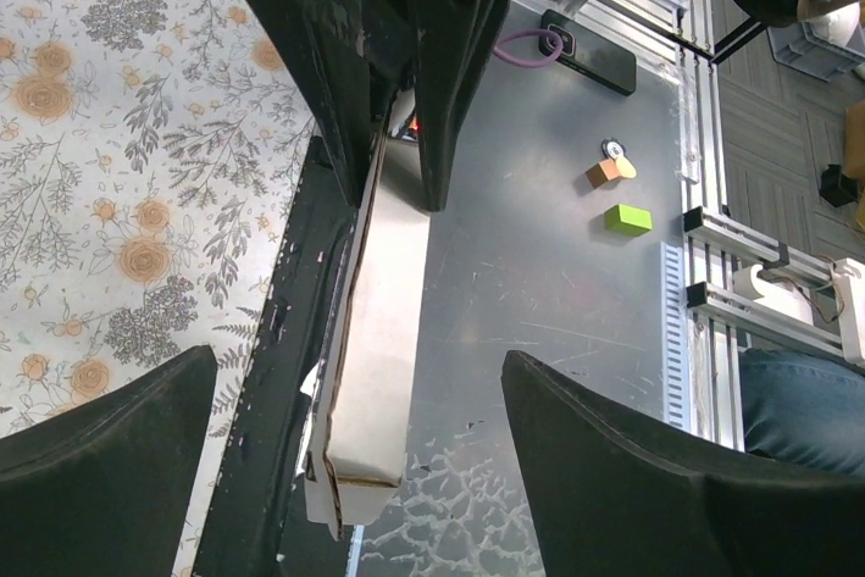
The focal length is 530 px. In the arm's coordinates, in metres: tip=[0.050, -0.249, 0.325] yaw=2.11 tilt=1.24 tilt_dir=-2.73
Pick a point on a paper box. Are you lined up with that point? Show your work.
Paper box: pixel (386, 345)
Spot straight below the gripper: (360, 355)
Offset right in the image ≈ 0.006 m
Offset up in the image ≈ 0.002 m
Image right, in the arm's axes = (cos(yaw), sin(yaw)) = (cos(2.11), sin(2.11)) = (-0.513, 0.858)
Image up, in the arm's axes = (-sin(yaw), cos(yaw)) = (-0.858, -0.513)
Move = offset right × image right + offset up × image up = 0.006 × (-0.513, 0.858) + 0.002 × (-0.858, -0.513) = (-0.005, 0.004) m
Target = tip + move = (0.050, -0.249) + (-0.005, 0.004) = (0.045, -0.245) m
Distance to move = √((-0.005)² + 0.004²) = 0.006 m
Lined up (within 0.02 m)? 0.006 < 0.02, so yes
